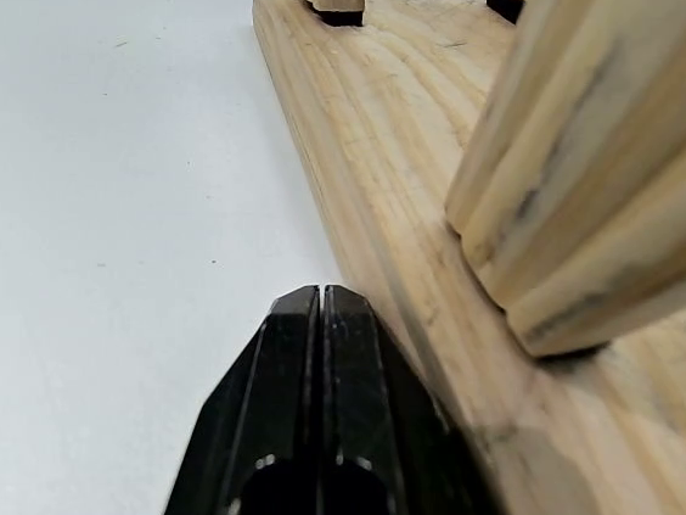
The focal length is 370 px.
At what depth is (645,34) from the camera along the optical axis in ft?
0.166

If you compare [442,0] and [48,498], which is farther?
[442,0]

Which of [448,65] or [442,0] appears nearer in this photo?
[448,65]

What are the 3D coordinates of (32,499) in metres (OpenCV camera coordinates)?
(-0.063, 0.049, 0.070)

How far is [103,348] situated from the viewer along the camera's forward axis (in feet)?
0.294

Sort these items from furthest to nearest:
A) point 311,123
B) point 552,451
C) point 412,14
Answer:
point 412,14, point 311,123, point 552,451

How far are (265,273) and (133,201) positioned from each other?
0.049 metres

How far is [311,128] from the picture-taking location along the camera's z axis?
12.0cm

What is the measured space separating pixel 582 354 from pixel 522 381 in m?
0.015

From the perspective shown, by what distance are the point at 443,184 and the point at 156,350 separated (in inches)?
3.37

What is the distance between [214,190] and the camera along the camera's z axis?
0.127 m

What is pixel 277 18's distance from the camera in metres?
0.151

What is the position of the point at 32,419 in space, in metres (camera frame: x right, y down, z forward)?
(-0.070, 0.036, 0.078)

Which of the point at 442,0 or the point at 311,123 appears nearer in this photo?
the point at 311,123

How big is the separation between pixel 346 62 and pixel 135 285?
10.0cm

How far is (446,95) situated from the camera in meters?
0.130

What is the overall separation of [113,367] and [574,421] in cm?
9.9

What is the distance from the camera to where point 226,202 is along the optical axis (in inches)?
4.91

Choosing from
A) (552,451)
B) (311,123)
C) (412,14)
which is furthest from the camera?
(412,14)

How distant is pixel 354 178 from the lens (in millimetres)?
95

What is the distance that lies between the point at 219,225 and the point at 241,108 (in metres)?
0.065

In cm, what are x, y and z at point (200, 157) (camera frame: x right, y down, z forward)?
(-5.2, -3.6, 13.4)

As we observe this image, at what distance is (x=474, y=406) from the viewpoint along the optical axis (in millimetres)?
63
